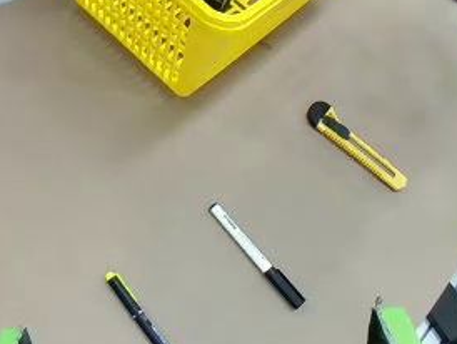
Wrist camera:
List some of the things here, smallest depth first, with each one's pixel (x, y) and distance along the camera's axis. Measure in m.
- white marker: [269, 269], 0.594 m
- yellow utility knife: [321, 116], 0.688 m

